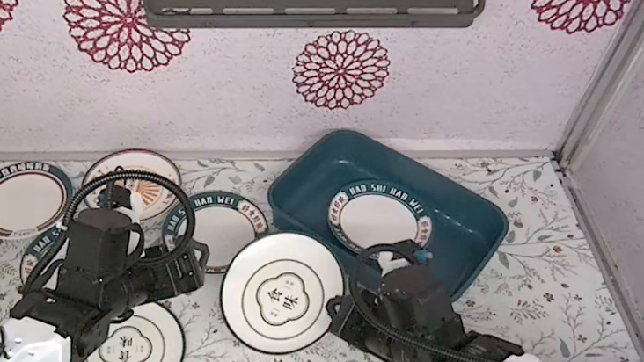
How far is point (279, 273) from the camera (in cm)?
93.4
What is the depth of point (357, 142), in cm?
117.9
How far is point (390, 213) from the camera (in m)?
1.146
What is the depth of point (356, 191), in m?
1.168
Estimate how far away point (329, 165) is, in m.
1.214
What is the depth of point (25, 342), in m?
0.578
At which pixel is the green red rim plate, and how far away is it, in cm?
(15, 200), 117.0 cm
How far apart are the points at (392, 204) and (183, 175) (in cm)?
38.2
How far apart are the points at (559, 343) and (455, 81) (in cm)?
48.3
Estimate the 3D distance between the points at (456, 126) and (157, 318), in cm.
69.6
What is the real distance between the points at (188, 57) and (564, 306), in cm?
73.7
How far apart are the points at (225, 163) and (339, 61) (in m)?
0.279
